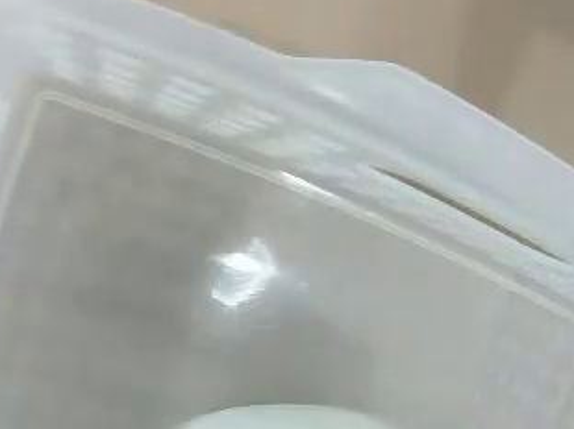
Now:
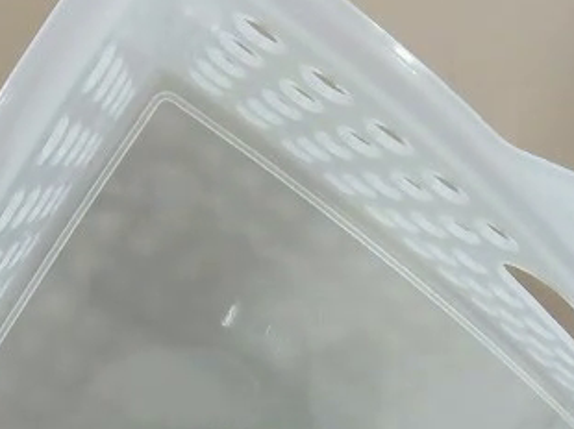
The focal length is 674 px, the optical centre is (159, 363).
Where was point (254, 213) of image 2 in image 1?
[155, 176]
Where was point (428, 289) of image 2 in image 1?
[344, 203]
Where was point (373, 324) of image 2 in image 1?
[298, 250]
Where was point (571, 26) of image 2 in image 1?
out of view
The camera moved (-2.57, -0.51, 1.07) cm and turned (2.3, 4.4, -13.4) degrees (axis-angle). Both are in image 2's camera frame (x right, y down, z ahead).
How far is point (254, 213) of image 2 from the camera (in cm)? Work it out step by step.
Match in image 1: (155, 176)
Lens distortion: small
Corrected for the turn = (155, 176) rotated by (-2.3, -4.4, 13.4) degrees = (144, 203)
Parallax in x = 144 − 254 = -110 px
Pixels from centre = 144 − 159 = -15 px
Depth = (focal length × move right − pixels from centre × move ahead) ÷ parallax = (674 × (-2.57) − (-15) × 1.07) ÷ (-110) = (-1732.18 − (-16.05)) ÷ (-110) = -1716.13 ÷ (-110) = 15.6 cm
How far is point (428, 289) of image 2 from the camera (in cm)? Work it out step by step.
Match in image 1: (344, 203)
Lens distortion: too large to triangulate
Estimated depth ≈ 16.1 cm
